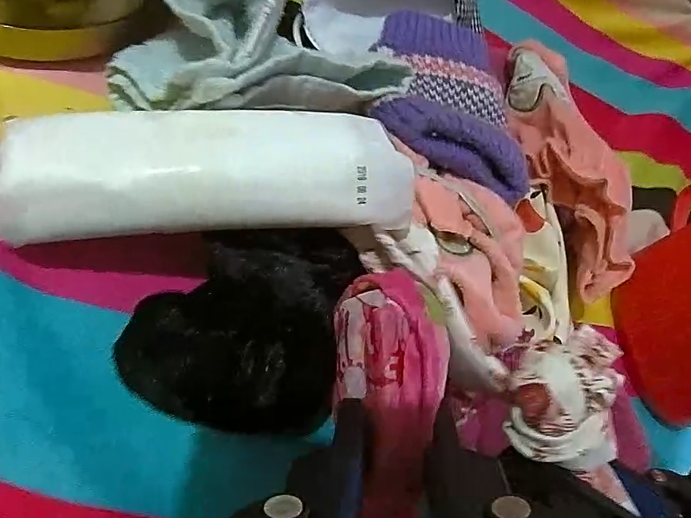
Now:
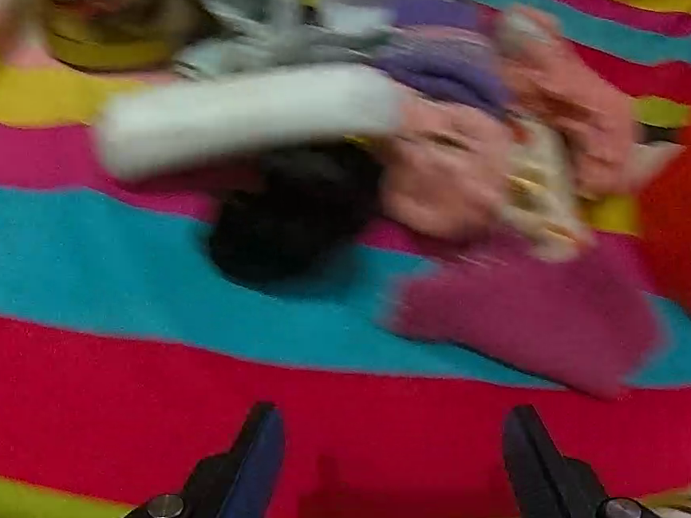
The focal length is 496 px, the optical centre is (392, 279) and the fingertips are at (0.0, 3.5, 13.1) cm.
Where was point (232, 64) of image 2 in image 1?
[183, 86]
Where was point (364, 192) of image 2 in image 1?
[336, 299]
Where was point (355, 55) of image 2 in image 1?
[347, 94]
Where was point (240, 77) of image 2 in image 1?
[191, 111]
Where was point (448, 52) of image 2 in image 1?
[460, 103]
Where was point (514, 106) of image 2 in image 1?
[527, 183]
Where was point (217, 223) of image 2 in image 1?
[138, 324]
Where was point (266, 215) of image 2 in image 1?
[204, 327]
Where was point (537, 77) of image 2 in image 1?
[560, 149]
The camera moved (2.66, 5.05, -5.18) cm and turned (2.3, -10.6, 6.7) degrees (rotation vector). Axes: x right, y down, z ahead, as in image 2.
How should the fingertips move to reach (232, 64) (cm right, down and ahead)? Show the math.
In image 1: (183, 86)
Lens distortion: too large to triangulate
Depth by eye ≈ 20.2 cm
Right of the camera ≈ -7.3 cm
Down from the camera ≈ -9.8 cm
Offset = (right, down, depth) − fingertips = (-7.3, -9.8, 20.2) − (0.0, 3.5, 13.1) = (-7.3, -13.3, 7.1) cm
Between the fingers? no
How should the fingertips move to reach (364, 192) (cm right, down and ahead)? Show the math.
In image 1: (336, 299)
Lens distortion: small
Corrected for the turn = (336, 299) rotated by (-2.3, 10.6, -6.7) degrees = (432, 320)
Disparity in y = 320 − 192 = 128 px
Pixels from centre = 320 − 279 = 41 px
Depth = (focal length × move down − pixels from centre × move ahead) ÷ disparity = (496 × 5.05 − 41 × (-5.18)) ÷ 128 = (2504.8 − (-212.38)) ÷ 128 = 2717.18 ÷ 128 = 21.2 cm
Right of the camera = (x − centre x) × depth ÷ focal length = (364 − 392) × 21.2 ÷ 496 = -1.2 cm
Down from the camera = (y − centre y) × depth ÷ focal length = (192 − 279) × 21.2 ÷ 496 = -3.7 cm
Offset = (right, down, depth) − fingertips = (-1.2, -3.7, 21.2) − (0.0, 3.5, 13.1) = (-1.2, -7.2, 8.1) cm
Between the fingers? no
